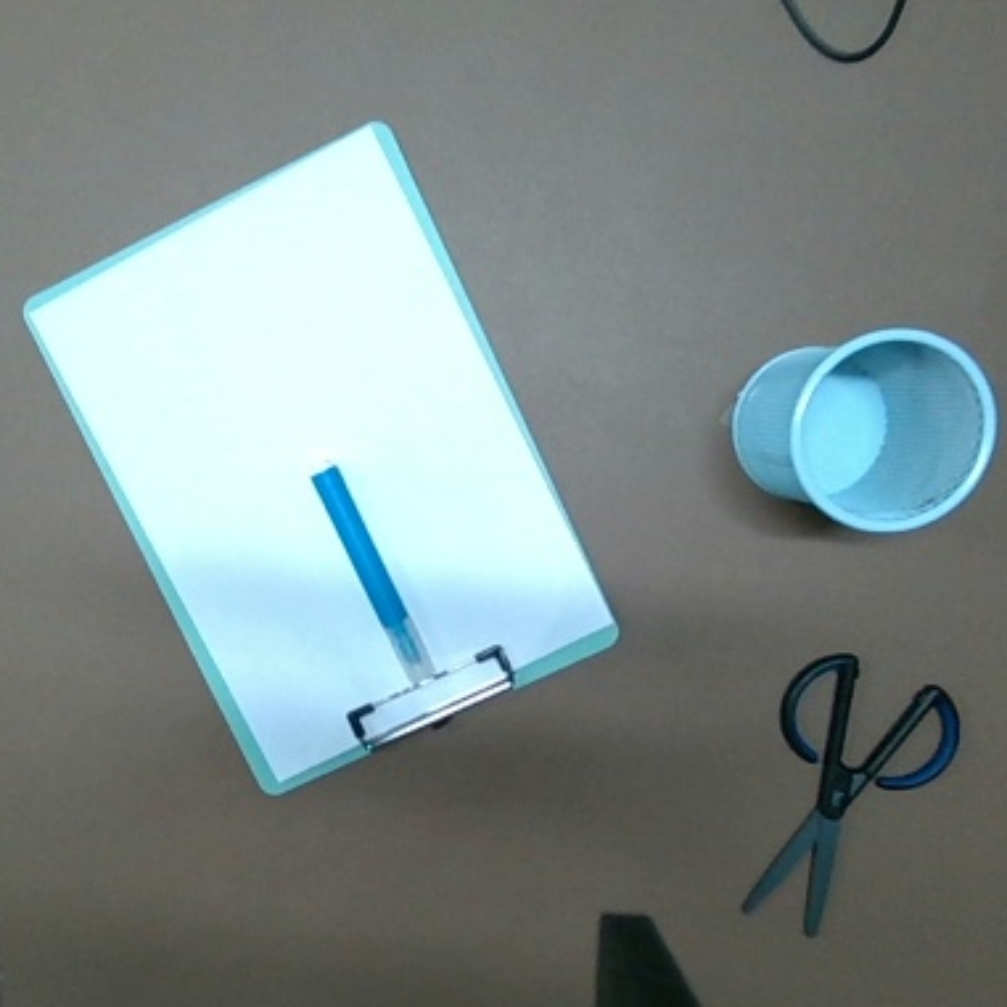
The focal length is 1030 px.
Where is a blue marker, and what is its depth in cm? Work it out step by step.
Pixel: (334, 495)
Opposite edges: (322, 470), (425, 679)
Size in the image = √((425 - 322)² + (679 - 470)²) = 233 px
Real size ≈ 12.9 cm
Depth = focal length × real size / size in the image = 1030 × 12.9 / 233 = 57.0 cm
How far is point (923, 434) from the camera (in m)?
0.494
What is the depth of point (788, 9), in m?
0.518
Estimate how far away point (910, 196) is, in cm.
52.8
